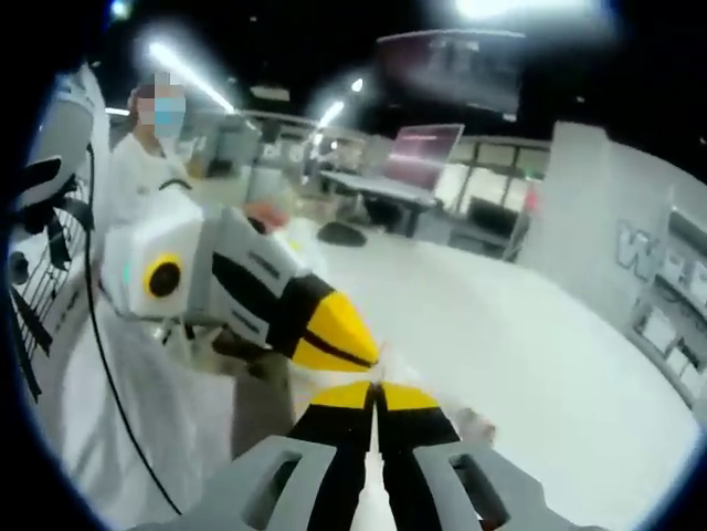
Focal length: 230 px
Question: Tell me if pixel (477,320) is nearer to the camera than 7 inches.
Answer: no

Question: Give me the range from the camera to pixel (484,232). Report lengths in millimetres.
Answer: 2312 millimetres

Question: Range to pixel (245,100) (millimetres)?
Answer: 2964 millimetres

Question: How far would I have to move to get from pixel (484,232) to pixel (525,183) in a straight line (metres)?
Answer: 1.62 metres

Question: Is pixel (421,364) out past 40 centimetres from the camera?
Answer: no

